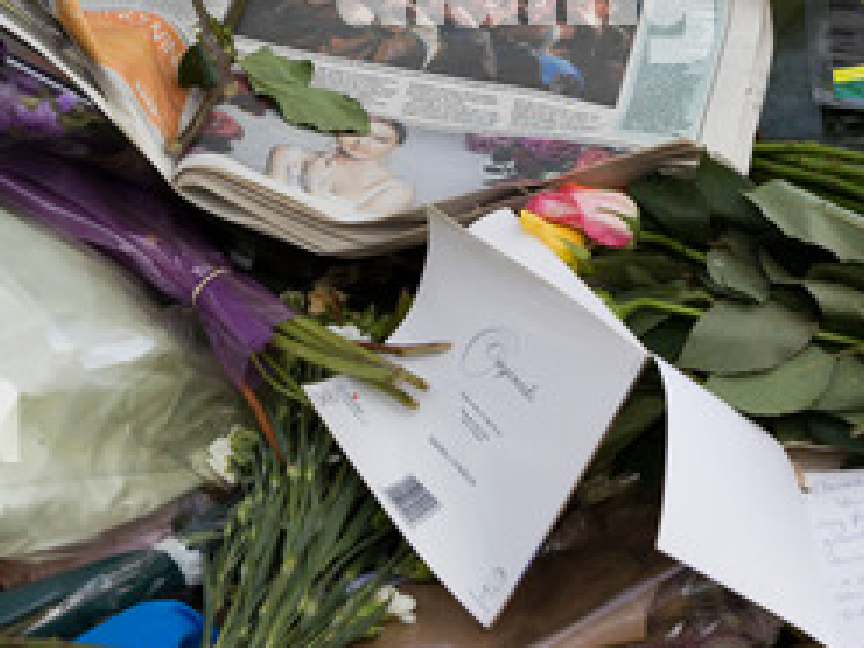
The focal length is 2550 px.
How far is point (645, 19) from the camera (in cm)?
135.2
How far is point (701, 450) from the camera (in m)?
1.109
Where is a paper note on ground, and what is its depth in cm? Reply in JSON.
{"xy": [484, 415], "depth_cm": 113.5}
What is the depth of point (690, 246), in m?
1.233
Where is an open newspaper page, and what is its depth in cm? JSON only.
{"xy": [498, 29], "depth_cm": 135.1}
